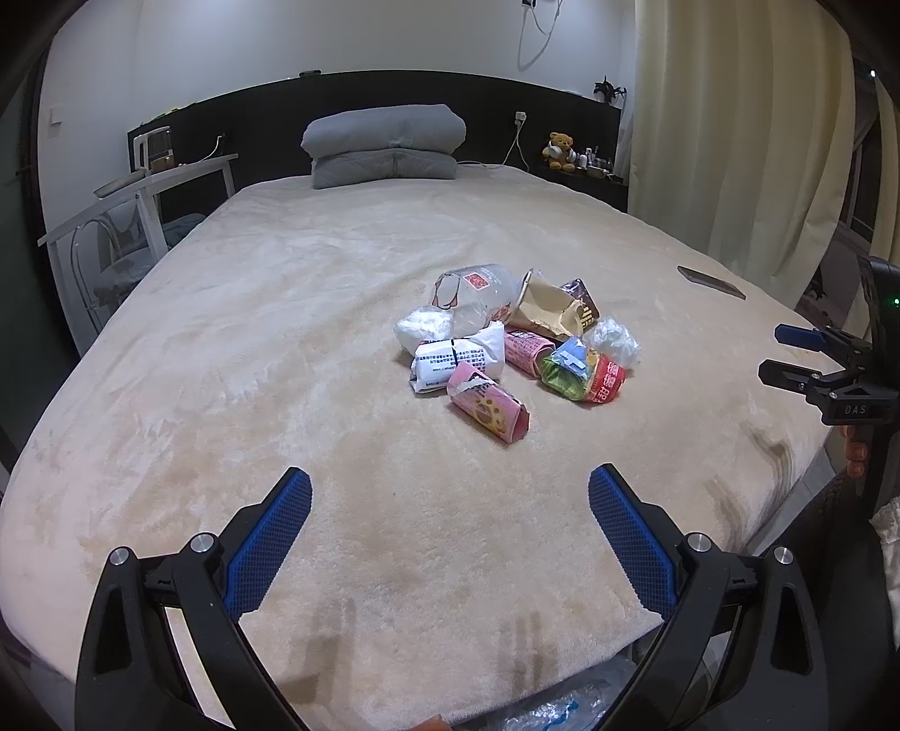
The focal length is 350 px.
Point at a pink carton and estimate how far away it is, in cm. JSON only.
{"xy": [473, 392], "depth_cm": 24.8}
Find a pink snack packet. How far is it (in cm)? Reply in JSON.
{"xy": [526, 348], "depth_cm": 29.8}
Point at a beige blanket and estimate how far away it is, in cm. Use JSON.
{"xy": [451, 574], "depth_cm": 18.0}
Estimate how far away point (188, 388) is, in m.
0.264
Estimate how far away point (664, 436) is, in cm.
25.5
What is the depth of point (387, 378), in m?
0.295
